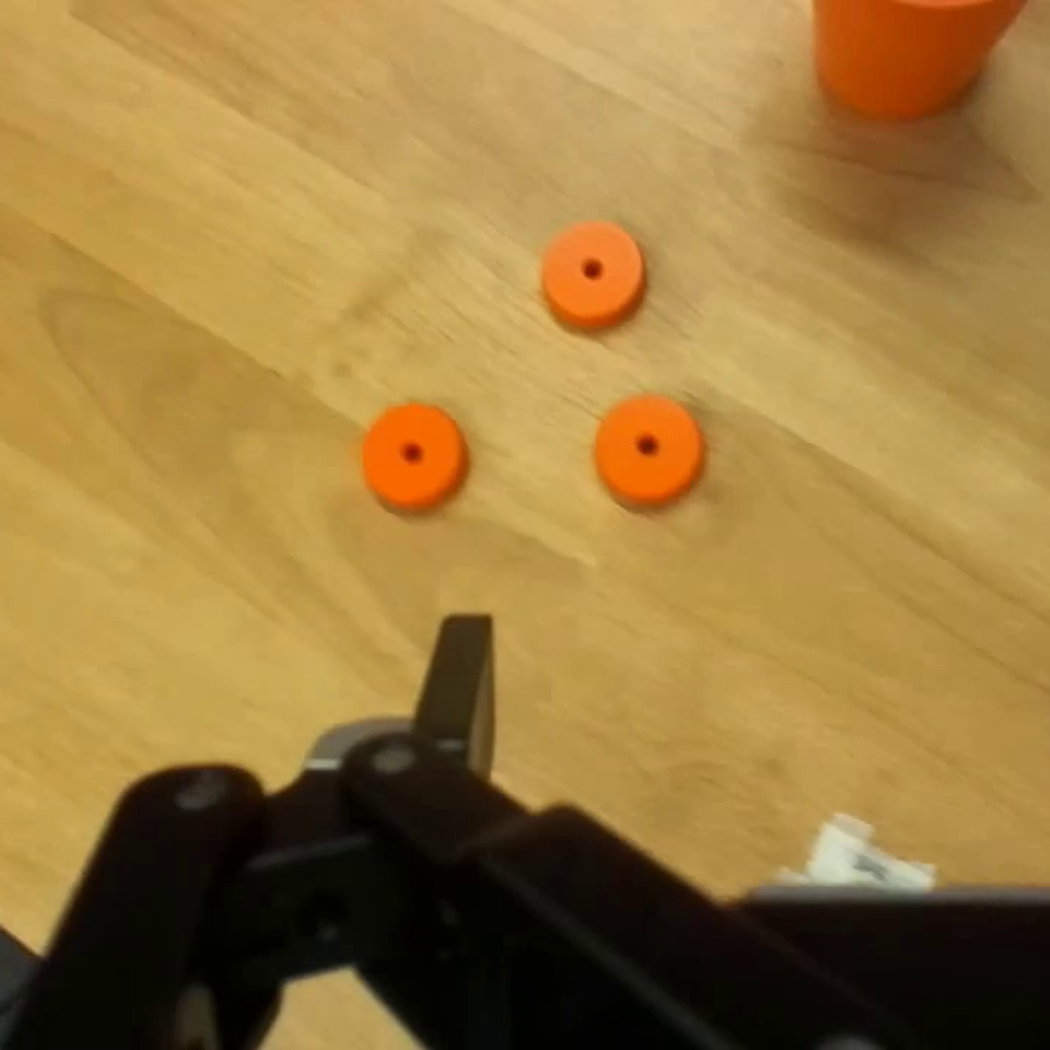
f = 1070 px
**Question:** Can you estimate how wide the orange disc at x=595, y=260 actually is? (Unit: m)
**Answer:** Maybe 0.036 m.

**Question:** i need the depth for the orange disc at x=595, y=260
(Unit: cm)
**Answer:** About 37.4 cm from the camera.

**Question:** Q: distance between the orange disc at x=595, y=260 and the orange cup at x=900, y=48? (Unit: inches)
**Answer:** roughly 4.6 in

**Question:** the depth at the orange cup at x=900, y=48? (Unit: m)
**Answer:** Roughly 0.322 m.

